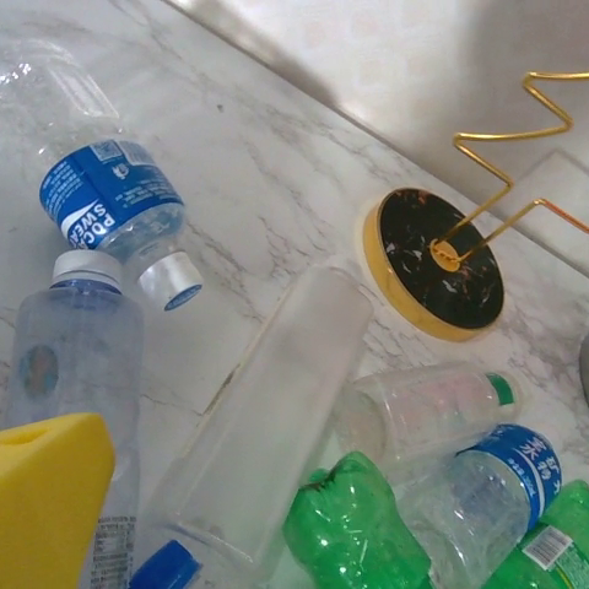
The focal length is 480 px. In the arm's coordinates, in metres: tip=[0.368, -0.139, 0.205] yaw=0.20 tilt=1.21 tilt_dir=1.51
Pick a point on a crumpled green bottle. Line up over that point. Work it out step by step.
Crumpled green bottle: at (355, 527)
Going straight down, the gripper lands at: (131, 545)
Error right in the image ≈ 0.094 m
Error up in the image ≈ 0.011 m
Image right, in the arm's axes = (cos(yaw), sin(yaw)) = (cos(0.20), sin(0.20)) = (0.980, 0.199)
Image up, in the arm's axes = (-sin(yaw), cos(yaw)) = (-0.199, 0.980)
Move = error right × image right + error up × image up = 0.094 × (0.980, 0.199) + 0.011 × (-0.199, 0.980) = (0.090, 0.029) m
Goal = tip + move = (0.368, -0.139) + (0.090, 0.029) = (0.458, -0.110) m
Length of the move = √(0.090² + 0.029²) = 0.095 m
Lined up before moving (within 0.02 m)? 0.095 ≥ 0.02, so no
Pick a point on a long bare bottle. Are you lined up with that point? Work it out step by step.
Long bare bottle: at (281, 417)
Going straight down, the gripper lands at: (131, 545)
Error right in the image ≈ 0.048 m
Error up in the image ≈ 0.058 m
Image right, in the arm's axes = (cos(yaw), sin(yaw)) = (cos(0.20), sin(0.20)) = (0.980, 0.199)
Image up, in the arm's axes = (-sin(yaw), cos(yaw)) = (-0.199, 0.980)
Move = error right × image right + error up × image up = 0.048 × (0.980, 0.199) + 0.058 × (-0.199, 0.980) = (0.035, 0.066) m
Goal = tip + move = (0.368, -0.139) + (0.035, 0.066) = (0.403, -0.073) m
Length of the move = √(0.035² + 0.066²) = 0.075 m
Lined up (within 0.02 m)? 0.075 ≥ 0.02, so no
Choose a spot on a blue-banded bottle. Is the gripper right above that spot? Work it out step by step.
Blue-banded bottle: at (509, 474)
Going straight down, the gripper lands at: (131, 545)
Error right in the image ≈ 0.203 m
Error up in the image ≈ 0.050 m
Image right, in the arm's axes = (cos(yaw), sin(yaw)) = (cos(0.20), sin(0.20)) = (0.980, 0.199)
Image up, in the arm's axes = (-sin(yaw), cos(yaw)) = (-0.199, 0.980)
Move = error right × image right + error up × image up = 0.203 × (0.980, 0.199) + 0.050 × (-0.199, 0.980) = (0.189, 0.089) m
Goal = tip + move = (0.368, -0.139) + (0.189, 0.089) = (0.557, -0.050) m
Length of the move = √(0.189² + 0.089²) = 0.209 m
Lined up (within 0.02 m)? 0.209 ≥ 0.02, so no
